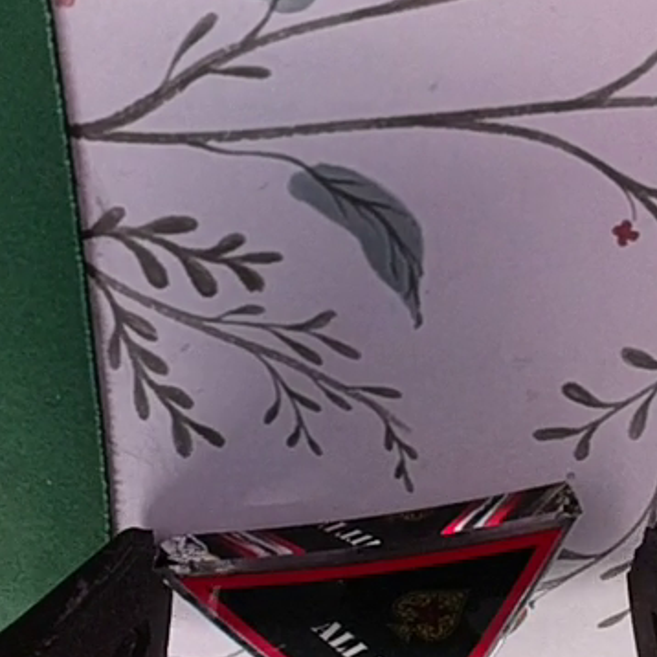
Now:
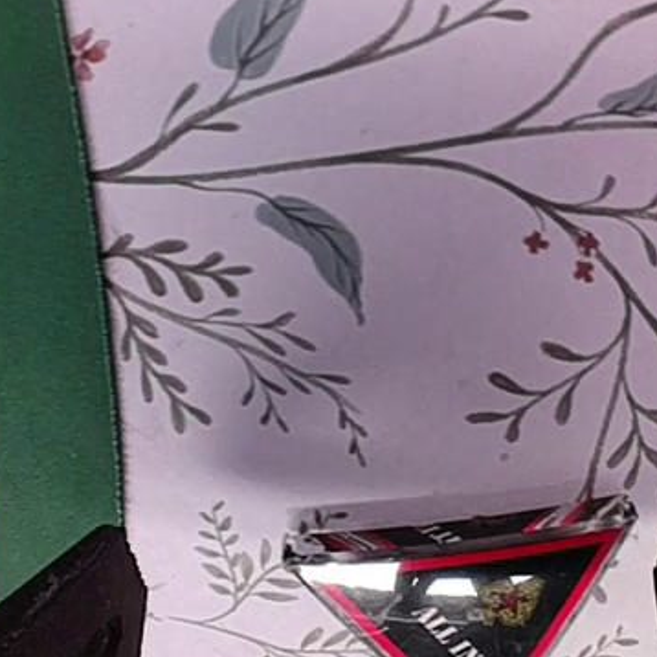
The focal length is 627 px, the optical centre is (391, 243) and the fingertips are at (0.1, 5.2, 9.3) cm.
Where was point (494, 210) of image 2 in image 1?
[581, 192]
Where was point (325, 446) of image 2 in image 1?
[366, 470]
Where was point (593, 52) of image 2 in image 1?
out of view
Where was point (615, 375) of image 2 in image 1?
out of view
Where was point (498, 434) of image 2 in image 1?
[566, 451]
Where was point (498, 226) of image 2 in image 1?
[584, 212]
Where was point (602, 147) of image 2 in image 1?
out of view
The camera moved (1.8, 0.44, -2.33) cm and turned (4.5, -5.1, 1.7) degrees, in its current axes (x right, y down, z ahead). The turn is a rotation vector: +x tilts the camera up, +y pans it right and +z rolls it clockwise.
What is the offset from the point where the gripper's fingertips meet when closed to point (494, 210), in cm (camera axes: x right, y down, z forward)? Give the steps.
In image 1: (581, 192)
Lens distortion: small
Without the rotation = (581, 192) rotated by (-4.5, 5.1, -1.7) degrees = (642, 234)
Disparity in x = 642 - 494 = 148 px
Pixels from centre = 642 - 391 = 251 px
Depth = (focal length × move right - pixels from centre × move ahead) / disparity = (627 × 1.8 - 251 × (-2.33)) / 148 = (1128.6 - (-584.83)) / 148 = 1713.43 / 148 = 11.6 cm
Right of the camera = (x - centre x) × depth / focal length = (494 - 391) × 11.6 / 627 = 1.9 cm
Down from the camera = (y - centre y) × depth / focal length = (210 - 243) × 11.6 / 627 = -0.6 cm
From the fingertips = (right, down, depth) - fingertips = (1.9, -0.6, 11.6) - (0.1, 5.2, 9.3) = (1.8, -5.8, 2.3) cm
Is that point where the fingertips would close? no
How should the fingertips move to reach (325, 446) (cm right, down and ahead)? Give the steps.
In image 1: (366, 470)
Lens distortion: small
Without the rotation = (366, 470) rotated by (-4.5, 5.1, -1.7) degrees = (430, 528)
Disparity in x = 430 - 325 = 105 px
Pixels from centre = 430 - 391 = 39 px
Depth = (focal length × move right - pixels from centre × move ahead) / disparity = (627 × 1.8 - 39 × (-2.33)) / 105 = (1128.6 - (-90.87)) / 105 = 1219.47 / 105 = 11.6 cm
Right of the camera ≈ -1.3 cm
Down from the camera ≈ 3.9 cm
From the fingertips = (right, down, depth) - fingertips = (-1.3, 3.9, 11.6) - (0.1, 5.2, 9.3) = (-1.4, -1.3, 2.3) cm
Is that point where the fingertips would close? no
